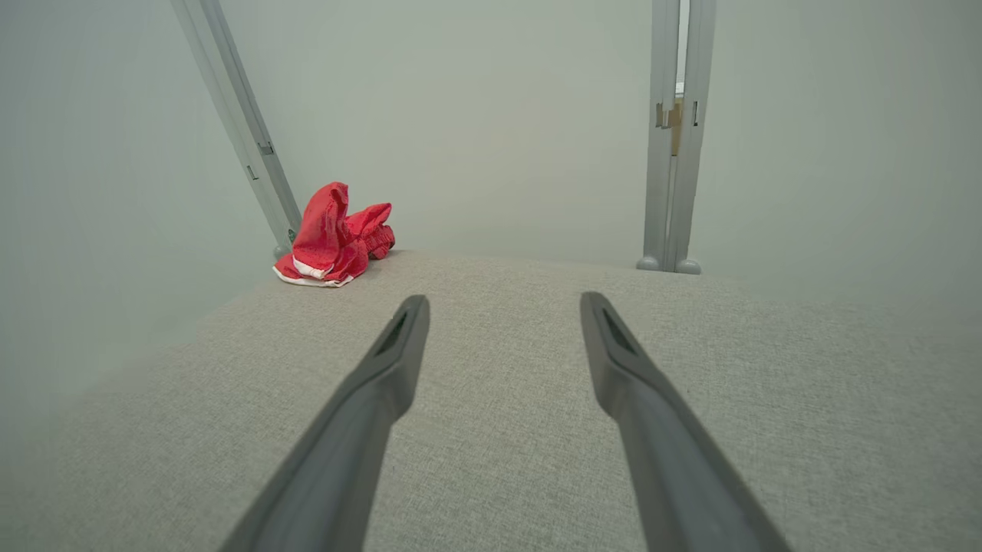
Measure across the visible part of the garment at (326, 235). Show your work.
Physical span: about 9.8 cm
Edge pixels: (301, 221), (369, 261)
Span in the image = sqrt((369 - 301)^2 + (261 - 221)^2) = 79 px
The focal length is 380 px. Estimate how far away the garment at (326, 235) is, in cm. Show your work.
Distance from the camera = focal length * physical span / span in the image = 380 * 9.8 / 79 = 47.1 cm
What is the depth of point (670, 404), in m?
0.073
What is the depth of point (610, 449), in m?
0.223
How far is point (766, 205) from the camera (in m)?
0.573
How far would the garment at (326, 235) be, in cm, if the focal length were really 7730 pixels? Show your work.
Distance from the camera = focal length * physical span / span in the image = 7730 * 9.8 / 79 = 958.9 cm
